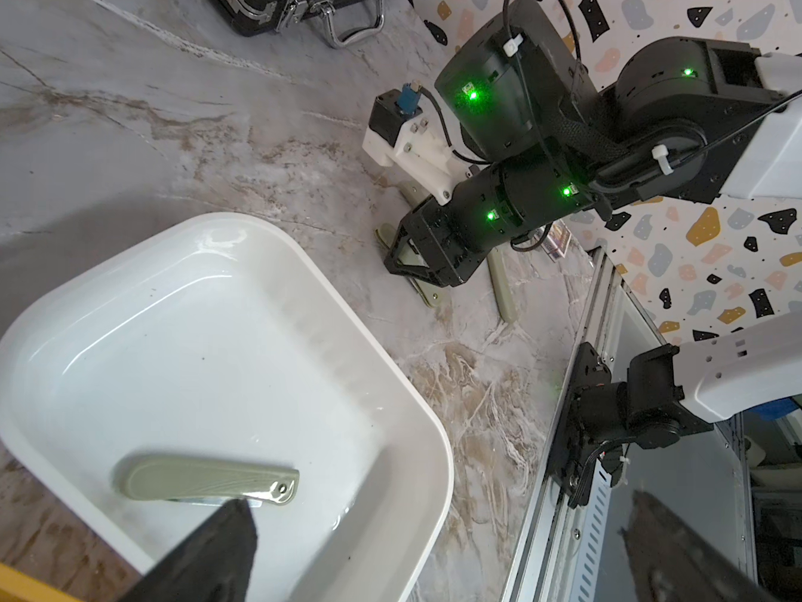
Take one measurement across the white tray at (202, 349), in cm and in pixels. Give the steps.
Physical size ~ 24.5 cm
Opposite edges: (78, 277), (410, 589)
Apparent size = sqrt((410 - 78)**2 + (589 - 277)**2) = 456 px
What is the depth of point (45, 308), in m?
0.181
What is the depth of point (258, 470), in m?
0.262
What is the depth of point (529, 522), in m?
0.414
